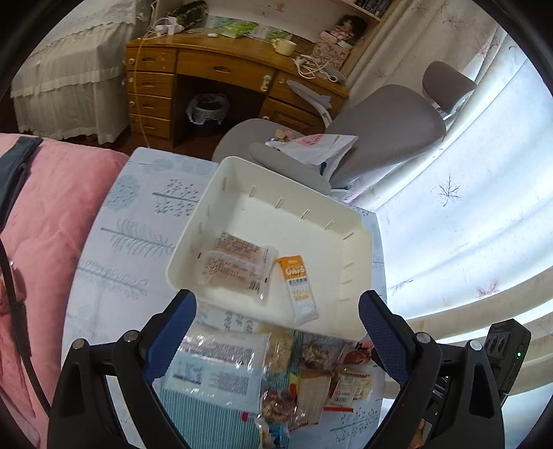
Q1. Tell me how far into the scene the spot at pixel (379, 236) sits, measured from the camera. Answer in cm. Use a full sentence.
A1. The spot at pixel (379, 236) lies at roughly 53.6cm from the camera.

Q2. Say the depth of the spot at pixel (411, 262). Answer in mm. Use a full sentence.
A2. The spot at pixel (411, 262) is at a depth of 422mm.

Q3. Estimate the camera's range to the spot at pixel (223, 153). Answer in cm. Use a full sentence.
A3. The spot at pixel (223, 153) sits 73.6cm from the camera.

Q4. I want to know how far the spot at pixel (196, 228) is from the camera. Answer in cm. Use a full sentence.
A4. The spot at pixel (196, 228) has a depth from the camera of 33.2cm.

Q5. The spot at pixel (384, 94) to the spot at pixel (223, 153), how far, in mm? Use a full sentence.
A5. Between the spot at pixel (384, 94) and the spot at pixel (223, 153), the distance is 680mm.

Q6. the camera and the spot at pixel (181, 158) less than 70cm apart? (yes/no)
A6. Yes

